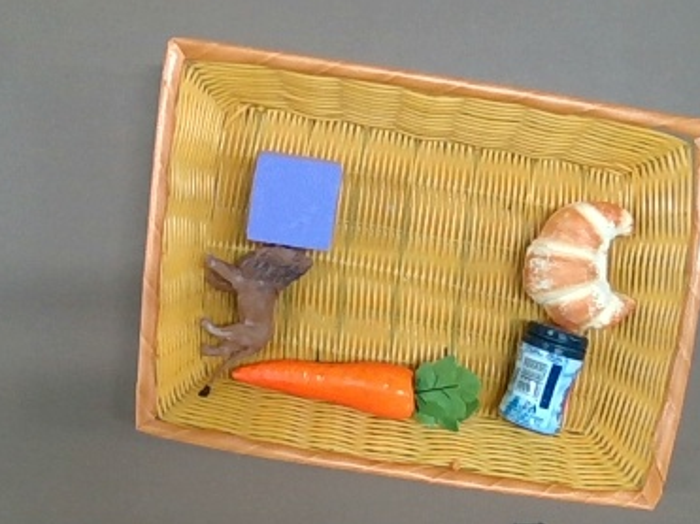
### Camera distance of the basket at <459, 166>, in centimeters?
56.9cm

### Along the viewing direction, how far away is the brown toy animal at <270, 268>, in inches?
21.6in

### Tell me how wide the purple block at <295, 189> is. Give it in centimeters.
6.1cm

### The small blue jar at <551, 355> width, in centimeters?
4.2cm

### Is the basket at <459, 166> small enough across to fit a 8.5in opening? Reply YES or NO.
NO

